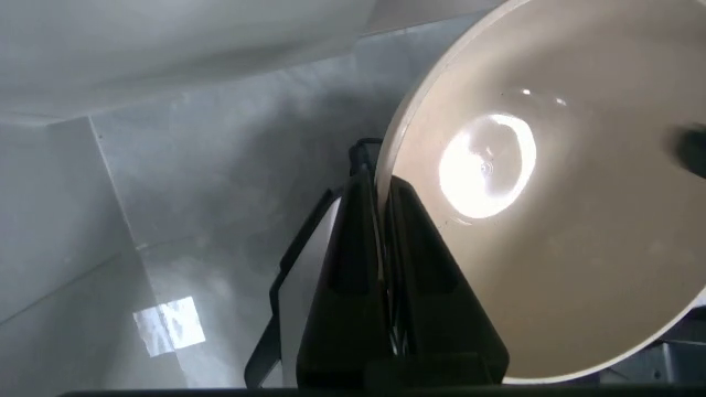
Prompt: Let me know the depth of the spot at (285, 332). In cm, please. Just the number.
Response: 47.2

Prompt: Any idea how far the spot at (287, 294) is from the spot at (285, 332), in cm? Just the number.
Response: 5.1

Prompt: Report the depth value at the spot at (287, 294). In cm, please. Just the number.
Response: 46.7

